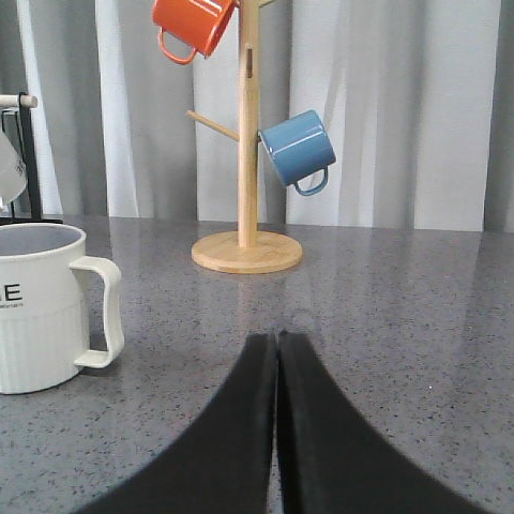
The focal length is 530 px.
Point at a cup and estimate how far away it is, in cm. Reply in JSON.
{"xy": [20, 305], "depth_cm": 33.1}
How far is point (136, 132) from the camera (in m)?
0.751
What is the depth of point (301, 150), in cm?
57.3
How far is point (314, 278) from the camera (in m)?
0.564
